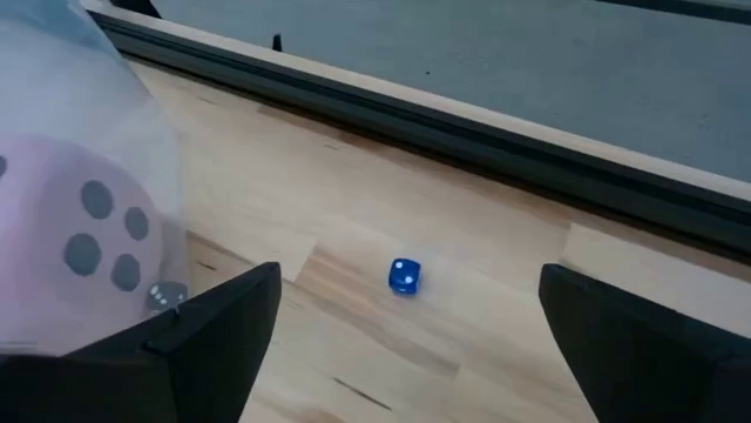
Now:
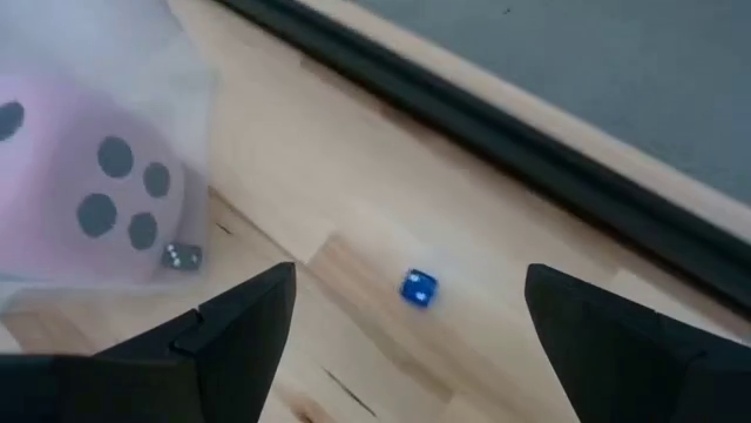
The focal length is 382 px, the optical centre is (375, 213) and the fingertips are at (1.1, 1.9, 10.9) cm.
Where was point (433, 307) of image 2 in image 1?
[421, 290]
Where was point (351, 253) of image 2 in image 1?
[334, 260]
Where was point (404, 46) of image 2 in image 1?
[355, 81]
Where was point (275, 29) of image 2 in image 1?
[233, 85]
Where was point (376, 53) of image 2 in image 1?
[330, 87]
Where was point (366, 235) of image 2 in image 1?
[345, 242]
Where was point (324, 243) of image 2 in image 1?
[307, 259]
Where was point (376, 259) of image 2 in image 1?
[359, 260]
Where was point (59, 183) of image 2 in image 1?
[45, 223]
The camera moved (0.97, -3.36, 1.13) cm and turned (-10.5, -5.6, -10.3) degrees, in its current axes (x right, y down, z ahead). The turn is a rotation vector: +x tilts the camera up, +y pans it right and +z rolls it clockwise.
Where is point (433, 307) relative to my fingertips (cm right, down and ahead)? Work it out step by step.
In image 1: (421, 290)
Lens distortion: small
Without the rotation = (421, 290) rotated by (10.5, 5.6, 10.3) degrees = (450, 230)
Parallax in y = 230 - 307 = -77 px
Pixels from centre = 230 - 213 = 17 px
Depth = (focal length * move down - pixels from centre * move ahead) / parallax = (382 * (-3.36) - 17 * 1.13) / (-77) = (-1283.52 - 19.21) / (-77) = -1302.73 / (-77) = 16.9 cm
Right of the camera = (x - centre x) * depth / focal length = (433 - 375) * 16.9 / 382 = 2.6 cm
Down from the camera = (y - centre y) * depth / focal length = (307 - 213) * 16.9 / 382 = 4.2 cm
Offset = (right, down, depth) - fingertips = (2.6, 4.2, 16.9) - (1.1, 1.9, 10.9) = (1.5, 2.3, 6.0) cm
Between the fingers? no
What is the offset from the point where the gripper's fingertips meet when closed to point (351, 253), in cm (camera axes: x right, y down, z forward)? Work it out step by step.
In image 1: (334, 260)
Lens distortion: small
Without the rotation = (334, 260) rotated by (10.5, 5.6, 10.3) degrees = (370, 185)
Parallax in y = 185 - 253 = -68 px
Pixels from centre = 185 - 213 = -28 px
Depth = (focal length * move down - pixels from centre * move ahead) / parallax = (382 * (-3.36) - (-28) * 1.13) / (-68) = (-1283.52 - (-31.64)) / (-68) = -1251.88 / (-68) = 18.4 cm
Right of the camera = (x - centre x) * depth / focal length = (351 - 375) * 18.4 / 382 = -1.2 cm
Down from the camera = (y - centre y) * depth / focal length = (253 - 213) * 18.4 / 382 = 1.9 cm
Offset = (right, down, depth) - fingertips = (-1.2, 1.9, 18.4) - (1.1, 1.9, 10.9) = (-2.3, 0.0, 7.5) cm
Between the fingers? no
